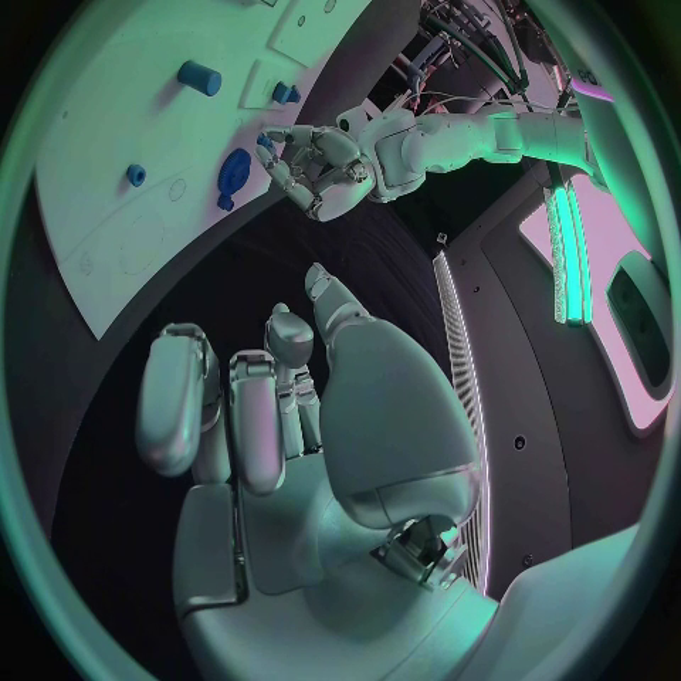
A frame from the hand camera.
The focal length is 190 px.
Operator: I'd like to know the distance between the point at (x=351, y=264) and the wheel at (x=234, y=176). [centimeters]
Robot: 112.1 cm
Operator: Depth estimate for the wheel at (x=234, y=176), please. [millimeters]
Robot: 216 mm
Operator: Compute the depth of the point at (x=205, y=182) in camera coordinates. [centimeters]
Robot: 18.4 cm
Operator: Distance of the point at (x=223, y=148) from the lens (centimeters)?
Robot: 17.4 cm
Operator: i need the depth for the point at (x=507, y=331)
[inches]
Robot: 55.4 in
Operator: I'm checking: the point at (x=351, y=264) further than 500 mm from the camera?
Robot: Yes
